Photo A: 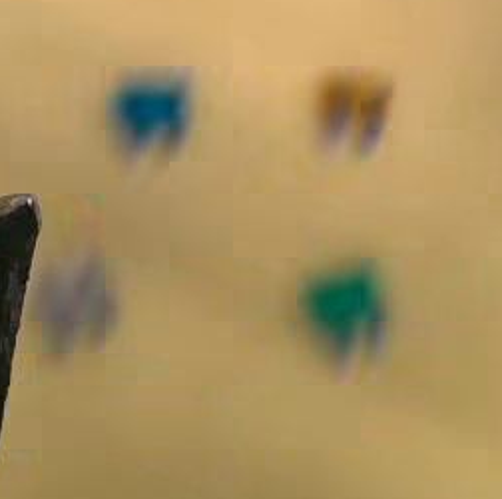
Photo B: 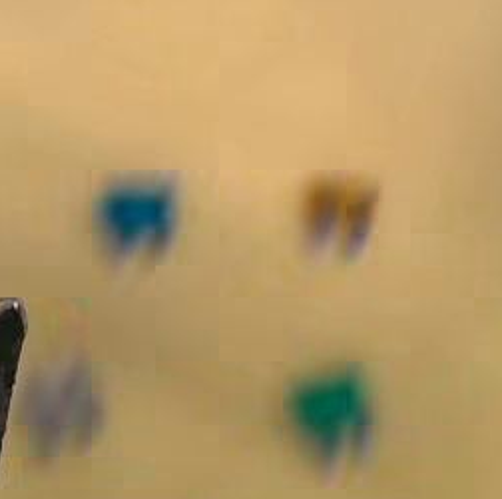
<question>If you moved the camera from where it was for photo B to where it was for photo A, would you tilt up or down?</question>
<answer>down</answer>
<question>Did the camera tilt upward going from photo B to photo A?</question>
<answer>no</answer>
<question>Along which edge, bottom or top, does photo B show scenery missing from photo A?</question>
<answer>top</answer>
